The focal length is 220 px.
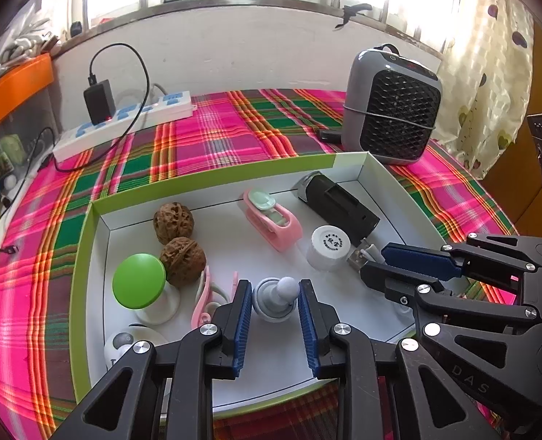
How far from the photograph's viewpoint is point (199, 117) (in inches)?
11.72

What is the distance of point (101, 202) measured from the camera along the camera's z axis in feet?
0.43

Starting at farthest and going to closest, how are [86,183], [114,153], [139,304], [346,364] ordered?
[114,153] > [86,183] > [139,304] > [346,364]

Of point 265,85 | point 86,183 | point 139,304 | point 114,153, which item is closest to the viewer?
point 139,304

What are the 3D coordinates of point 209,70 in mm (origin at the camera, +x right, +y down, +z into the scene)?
(-129, -316, 380)

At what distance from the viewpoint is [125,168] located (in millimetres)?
211

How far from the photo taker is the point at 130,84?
1.123 feet

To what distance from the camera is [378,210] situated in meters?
0.18

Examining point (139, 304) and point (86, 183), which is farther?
point (86, 183)

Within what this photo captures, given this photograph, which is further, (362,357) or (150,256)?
(150,256)

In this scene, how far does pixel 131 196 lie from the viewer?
0.458ft

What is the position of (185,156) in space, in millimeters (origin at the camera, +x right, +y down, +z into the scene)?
(-92, -69, 222)

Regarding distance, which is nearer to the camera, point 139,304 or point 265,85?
point 139,304

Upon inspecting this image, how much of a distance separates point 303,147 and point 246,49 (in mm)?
312

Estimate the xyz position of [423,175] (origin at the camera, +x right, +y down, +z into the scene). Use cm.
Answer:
(20.0, -6.1, 24.1)

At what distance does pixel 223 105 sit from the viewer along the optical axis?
33.5cm

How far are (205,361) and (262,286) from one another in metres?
0.06

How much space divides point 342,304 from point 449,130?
2.416ft

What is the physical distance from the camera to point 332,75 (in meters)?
0.45

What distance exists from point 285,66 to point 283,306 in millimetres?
493

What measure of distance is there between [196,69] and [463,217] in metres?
0.52

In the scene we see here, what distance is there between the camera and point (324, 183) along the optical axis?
167mm
